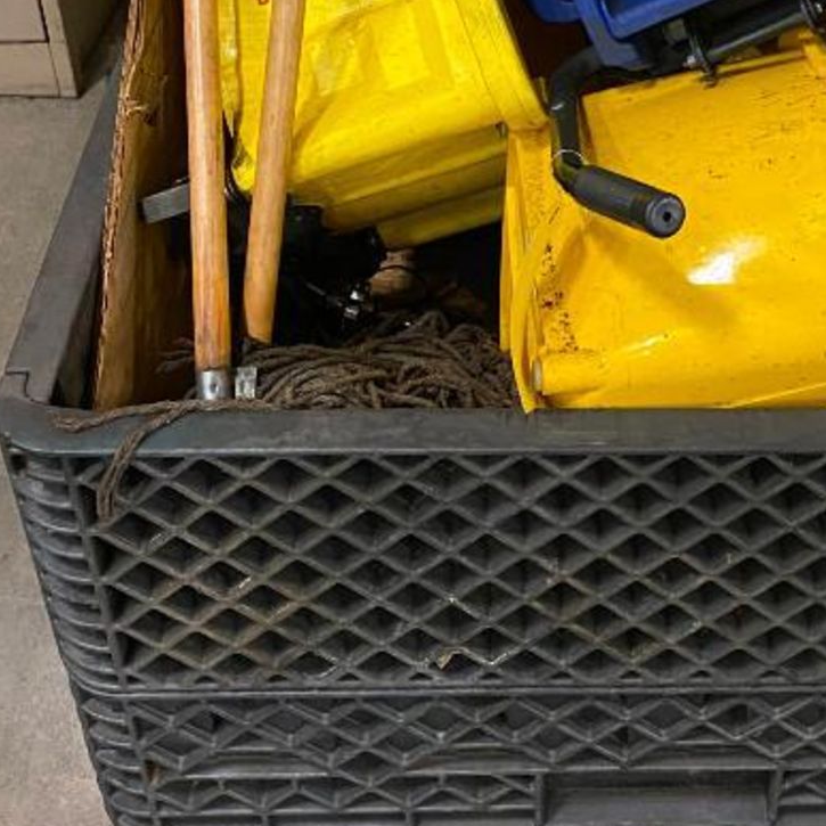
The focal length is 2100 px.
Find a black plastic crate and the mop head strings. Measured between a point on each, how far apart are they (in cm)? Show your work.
Black plastic crate: pixel (643, 610), depth ≈ 165.5 cm
Mop head strings: pixel (336, 386), depth ≈ 169.5 cm
Offset in the image plane ≈ 30.0 cm
Depth offset = 169.5 − 165.5 = 4.0 cm
Total distance = √(offset in the image plane² + depth offset²) = √(30.0² + 4.0²) = 30.3 cm
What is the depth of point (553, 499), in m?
1.61
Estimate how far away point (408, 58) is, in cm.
176.9
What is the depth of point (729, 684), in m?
1.70
